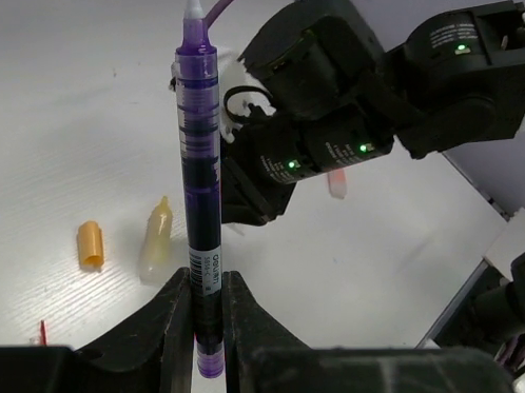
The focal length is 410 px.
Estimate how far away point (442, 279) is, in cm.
57.6
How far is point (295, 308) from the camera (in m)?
0.467
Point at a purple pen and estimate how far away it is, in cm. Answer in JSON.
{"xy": [195, 67], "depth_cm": 9.0}
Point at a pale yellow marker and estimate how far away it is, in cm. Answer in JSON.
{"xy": [155, 255], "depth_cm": 42.7}
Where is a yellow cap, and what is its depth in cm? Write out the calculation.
Location: (90, 234)
Edges: (91, 221), (91, 266)
Span in pixels = 266 - 221 = 45 px
True span ~ 4.4 cm
Depth = focal length * true span / span in pixels = 410 * 4.4 / 45 = 40.1 cm
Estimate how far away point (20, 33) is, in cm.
51.2
